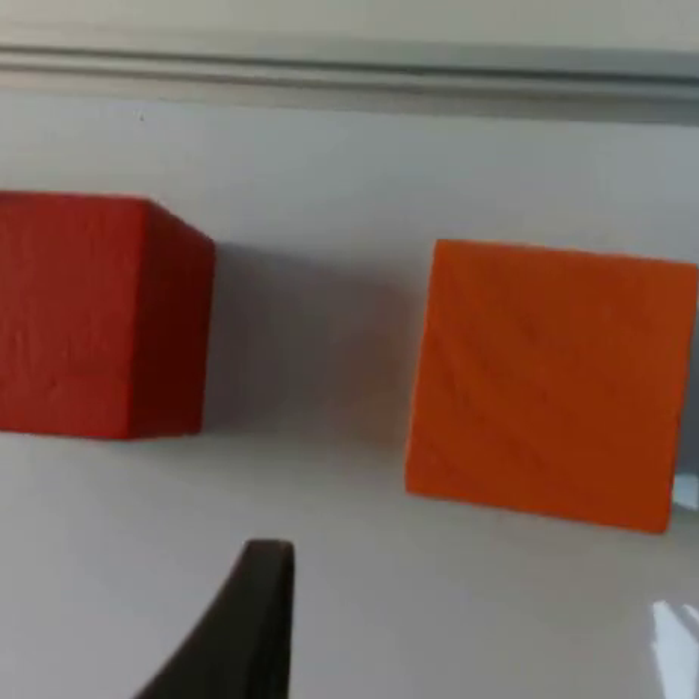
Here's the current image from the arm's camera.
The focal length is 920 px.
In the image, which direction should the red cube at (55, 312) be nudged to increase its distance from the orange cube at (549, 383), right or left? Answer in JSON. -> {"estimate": "left"}
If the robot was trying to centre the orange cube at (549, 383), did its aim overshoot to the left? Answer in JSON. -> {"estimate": "yes"}
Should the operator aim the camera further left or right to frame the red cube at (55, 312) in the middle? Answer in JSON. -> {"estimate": "left"}
